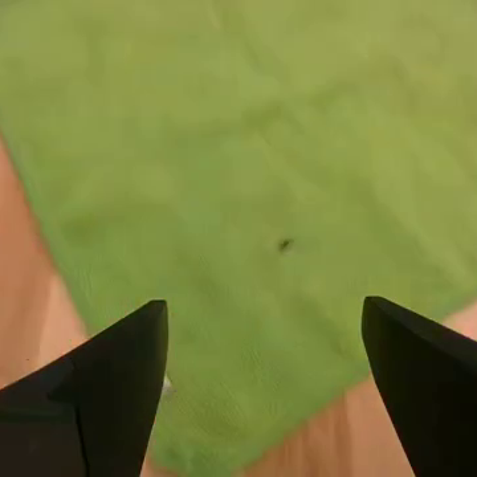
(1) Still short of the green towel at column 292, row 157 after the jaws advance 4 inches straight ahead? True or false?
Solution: true
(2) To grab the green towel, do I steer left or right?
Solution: right
